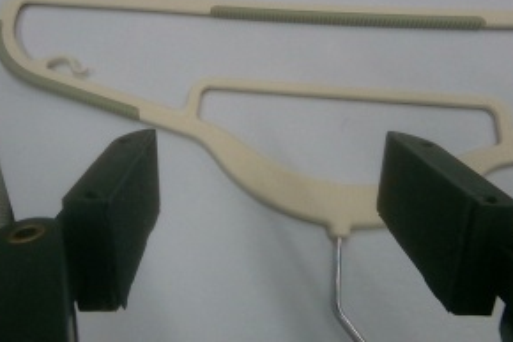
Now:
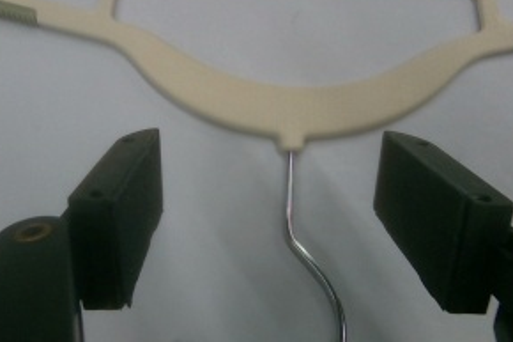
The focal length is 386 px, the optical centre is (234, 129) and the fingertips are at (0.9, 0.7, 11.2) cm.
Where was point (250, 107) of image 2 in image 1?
[307, 198]
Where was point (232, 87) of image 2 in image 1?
[292, 181]
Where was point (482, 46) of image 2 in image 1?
[501, 157]
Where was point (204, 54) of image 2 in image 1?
[269, 150]
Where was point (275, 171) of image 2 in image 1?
[325, 253]
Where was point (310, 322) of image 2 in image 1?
out of view
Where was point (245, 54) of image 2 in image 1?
[303, 152]
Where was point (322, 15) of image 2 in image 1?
[367, 123]
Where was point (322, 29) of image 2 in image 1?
[367, 135]
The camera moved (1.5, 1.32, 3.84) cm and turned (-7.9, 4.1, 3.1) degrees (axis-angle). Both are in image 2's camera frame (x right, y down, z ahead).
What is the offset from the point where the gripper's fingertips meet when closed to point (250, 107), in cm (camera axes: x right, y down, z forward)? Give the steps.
Match in image 1: (307, 198)
Lens distortion: small
Corrected for the turn = (307, 198) rotated by (7.9, -4.1, -3.1) degrees = (280, 140)
Parallax in y = 140 - 107 = 33 px
Pixels from centre = 140 - 129 = 11 px
Depth = (focal length * move down - pixels from centre * move ahead) / parallax = (386 * 1.32 - 11 * 3.84) / 33 = (509.52 - 42.24) / 33 = 467.28 / 33 = 14.2 cm
Right of the camera = (x - centre x) * depth / focal length = (250 - 234) * 14.2 / 386 = 0.6 cm
Down from the camera = (y - centre y) * depth / focal length = (107 - 129) * 14.2 / 386 = -0.8 cm
From the fingertips = (right, down, depth) - fingertips = (0.6, -0.8, 14.2) - (0.9, 0.7, 11.2) = (-0.3, -1.5, 3.0) cm
If I closed now, would that point be between the fingertips? no
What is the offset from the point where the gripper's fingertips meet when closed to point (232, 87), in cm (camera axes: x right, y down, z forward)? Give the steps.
Match in image 1: (292, 181)
Lens distortion: small
Corrected for the turn = (292, 181) rotated by (7.9, -4.1, -3.1) degrees = (265, 125)
Parallax in y = 125 - 87 = 38 px
Pixels from centre = 125 - 129 = -4 px
Depth = (focal length * move down - pixels from centre * move ahead) / parallax = (386 * 1.32 - (-4) * 3.84) / 38 = (509.52 - (-15.36)) / 38 = 524.88 / 38 = 13.8 cm
Right of the camera = (x - centre x) * depth / focal length = (232 - 234) * 13.8 / 386 = -0.1 cm
Down from the camera = (y - centre y) * depth / focal length = (87 - 129) * 13.8 / 386 = -1.5 cm
From the fingertips = (right, down, depth) - fingertips = (-0.1, -1.5, 13.8) - (0.9, 0.7, 11.2) = (-1.0, -2.2, 2.6) cm
If I closed now, would that point be between the fingertips? no
